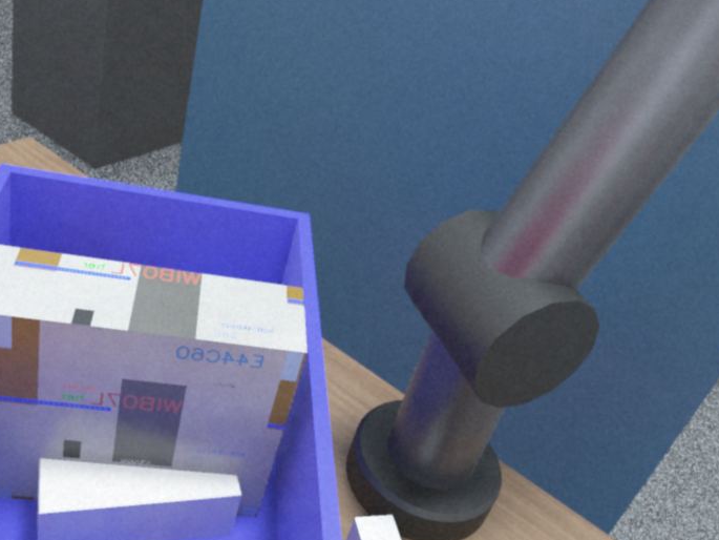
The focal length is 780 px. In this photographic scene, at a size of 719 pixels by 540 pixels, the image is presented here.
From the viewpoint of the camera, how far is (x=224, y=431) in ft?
1.650

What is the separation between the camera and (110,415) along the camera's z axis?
0.484m

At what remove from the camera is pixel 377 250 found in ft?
3.359

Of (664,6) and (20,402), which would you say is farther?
(20,402)

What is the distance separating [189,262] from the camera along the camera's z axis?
2.290ft

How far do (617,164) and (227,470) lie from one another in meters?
0.319

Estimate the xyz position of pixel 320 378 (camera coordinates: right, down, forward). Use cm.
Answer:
(-2.6, 7.3, 52.6)

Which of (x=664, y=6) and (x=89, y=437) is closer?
(x=664, y=6)

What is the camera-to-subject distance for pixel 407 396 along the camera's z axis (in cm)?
57.8

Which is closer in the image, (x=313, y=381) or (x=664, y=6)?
(x=664, y=6)

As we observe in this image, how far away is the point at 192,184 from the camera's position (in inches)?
46.49

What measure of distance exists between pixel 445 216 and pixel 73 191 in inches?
18.01

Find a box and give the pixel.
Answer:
(109,369)

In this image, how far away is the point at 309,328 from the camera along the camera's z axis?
565mm

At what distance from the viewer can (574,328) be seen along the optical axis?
49.5 centimetres

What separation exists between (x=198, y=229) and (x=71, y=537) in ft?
0.915

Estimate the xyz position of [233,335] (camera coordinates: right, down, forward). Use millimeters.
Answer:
(-75, 39, 461)

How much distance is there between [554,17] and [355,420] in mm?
451
